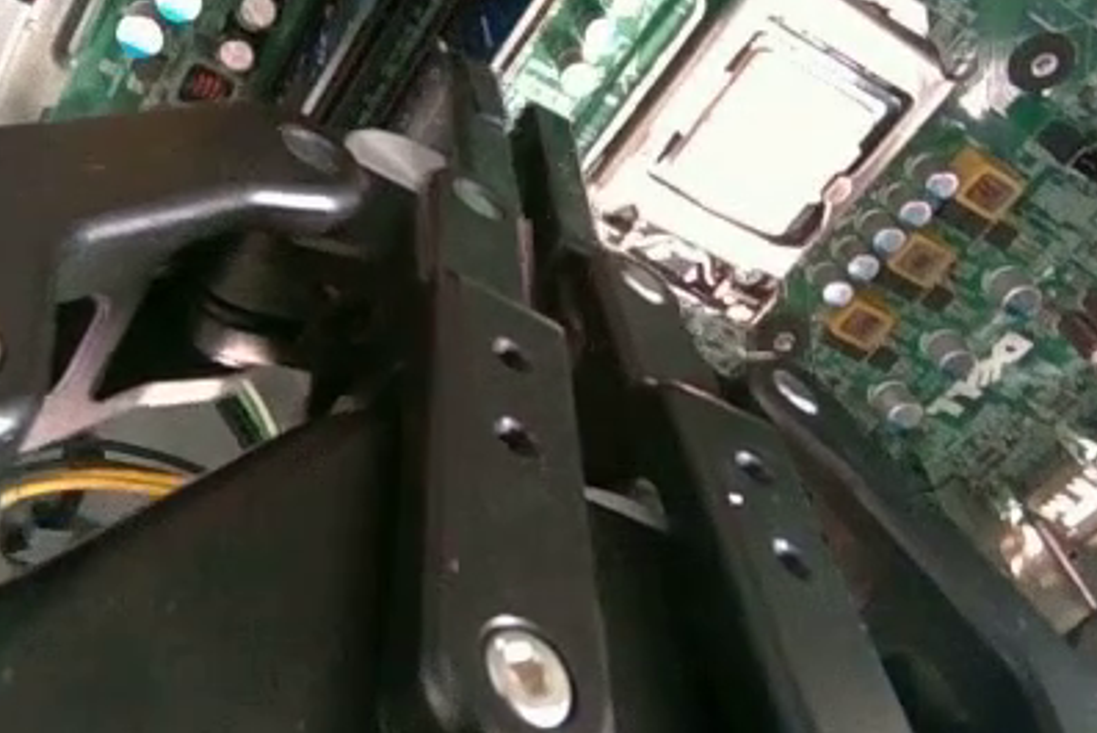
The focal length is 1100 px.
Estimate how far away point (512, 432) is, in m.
0.087
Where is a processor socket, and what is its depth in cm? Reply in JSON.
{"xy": [750, 142], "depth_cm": 20.4}
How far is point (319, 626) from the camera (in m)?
0.070
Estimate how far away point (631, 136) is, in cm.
20.4
